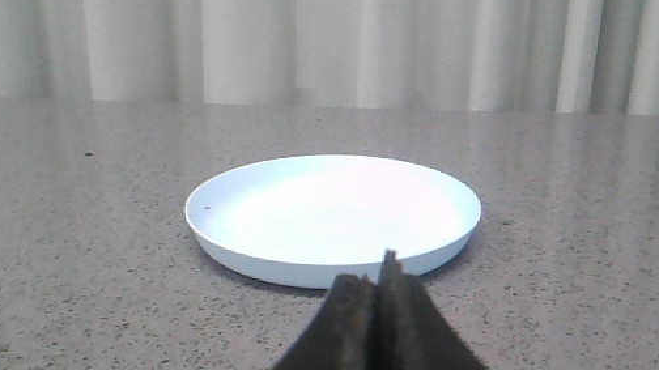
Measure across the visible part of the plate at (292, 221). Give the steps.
True size: about 17.3 cm
Opposite edges: (187, 221), (477, 221)
Size in pixels = 477 - 187 = 290 px
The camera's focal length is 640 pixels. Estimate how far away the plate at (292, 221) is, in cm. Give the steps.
Distance from the camera = focal length * true size / size in pixels = 640 * 17.3 / 290 = 38.2 cm
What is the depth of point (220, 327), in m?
0.302
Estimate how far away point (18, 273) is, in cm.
34.7
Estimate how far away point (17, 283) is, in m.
0.337
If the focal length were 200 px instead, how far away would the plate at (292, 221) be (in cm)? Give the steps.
Distance from the camera = focal length * true size / size in pixels = 200 * 17.3 / 290 = 11.9 cm
